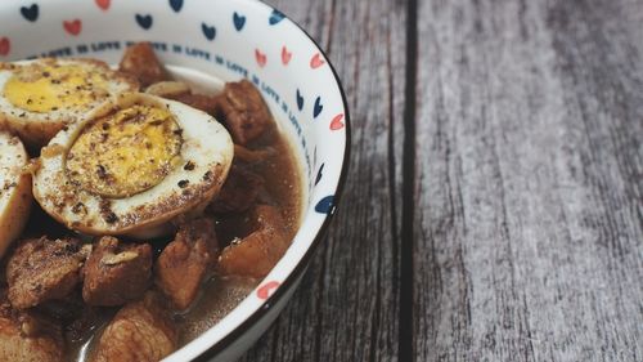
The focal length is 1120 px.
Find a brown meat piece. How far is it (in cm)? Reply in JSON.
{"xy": [187, 262], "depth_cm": 28.0}
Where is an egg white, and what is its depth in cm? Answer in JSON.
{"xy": [147, 201], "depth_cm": 28.7}
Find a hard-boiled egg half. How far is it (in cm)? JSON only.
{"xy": [134, 165], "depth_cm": 29.3}
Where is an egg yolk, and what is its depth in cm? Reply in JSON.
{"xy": [125, 151], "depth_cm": 29.7}
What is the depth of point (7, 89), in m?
0.315
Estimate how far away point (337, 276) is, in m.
0.316
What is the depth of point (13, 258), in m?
0.286
